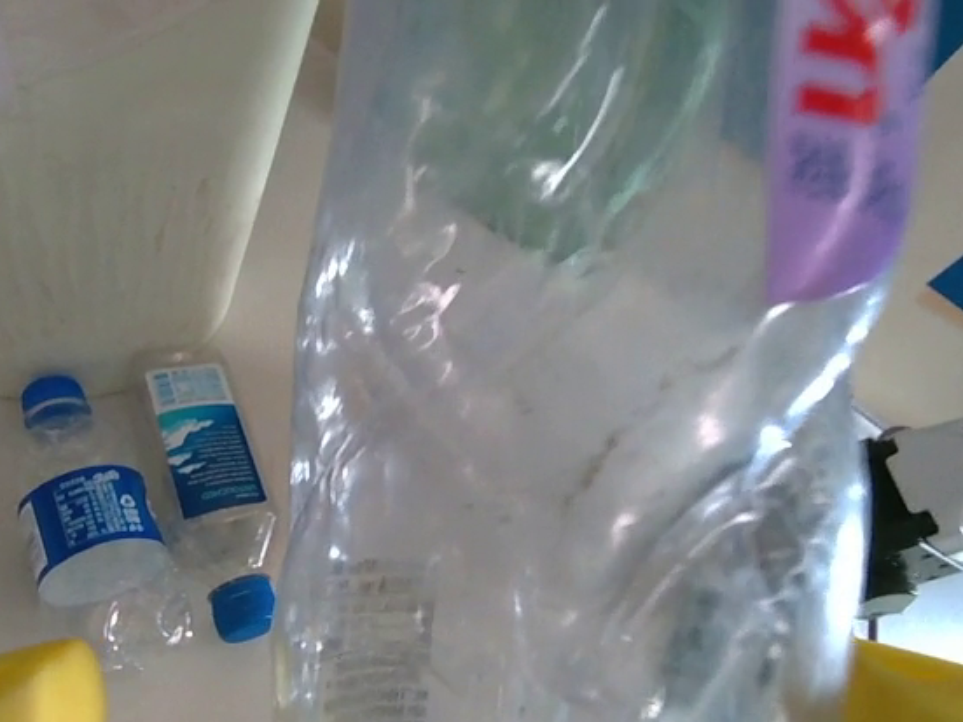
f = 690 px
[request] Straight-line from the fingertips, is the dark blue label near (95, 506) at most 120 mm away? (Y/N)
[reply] N
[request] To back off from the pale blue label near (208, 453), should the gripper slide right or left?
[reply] right
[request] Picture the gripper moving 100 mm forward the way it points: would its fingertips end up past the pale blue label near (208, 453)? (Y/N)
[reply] N
